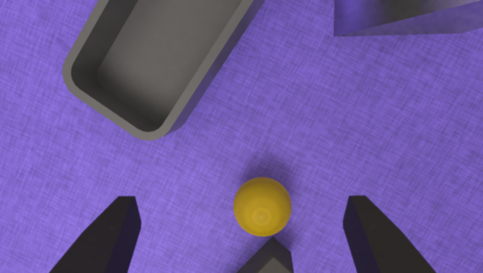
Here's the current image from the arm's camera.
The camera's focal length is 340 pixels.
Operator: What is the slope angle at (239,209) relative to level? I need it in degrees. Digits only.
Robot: 49
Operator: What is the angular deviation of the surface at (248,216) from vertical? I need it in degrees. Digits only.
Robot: 64
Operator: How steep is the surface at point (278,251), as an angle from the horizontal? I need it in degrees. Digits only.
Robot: 90
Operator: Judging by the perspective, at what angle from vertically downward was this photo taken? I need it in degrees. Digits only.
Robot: 9
